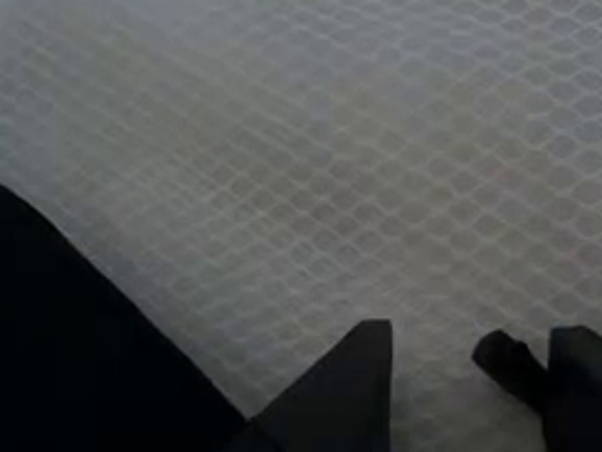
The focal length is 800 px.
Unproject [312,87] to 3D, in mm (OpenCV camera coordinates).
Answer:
(2, -22, 130)

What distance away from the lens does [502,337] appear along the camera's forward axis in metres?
0.11

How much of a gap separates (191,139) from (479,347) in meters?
0.06

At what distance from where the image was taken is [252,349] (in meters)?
0.12

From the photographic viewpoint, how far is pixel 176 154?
13.7 cm

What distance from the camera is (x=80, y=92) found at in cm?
14.8

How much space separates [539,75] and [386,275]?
0.123 feet

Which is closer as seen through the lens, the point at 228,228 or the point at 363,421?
the point at 363,421

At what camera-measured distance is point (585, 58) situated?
113 mm

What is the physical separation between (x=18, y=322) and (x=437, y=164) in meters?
0.07

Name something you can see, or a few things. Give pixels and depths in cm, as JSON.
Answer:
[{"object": "small black nub", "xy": [507, 359], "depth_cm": 10.7}]

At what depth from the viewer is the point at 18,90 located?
15.3 cm

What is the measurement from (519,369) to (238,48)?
7.1 cm

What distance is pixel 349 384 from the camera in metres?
0.08

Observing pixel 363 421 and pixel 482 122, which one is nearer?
pixel 363 421

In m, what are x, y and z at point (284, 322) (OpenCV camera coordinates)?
(-0.002, 0.015, 0.123)

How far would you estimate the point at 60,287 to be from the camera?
0.14 m
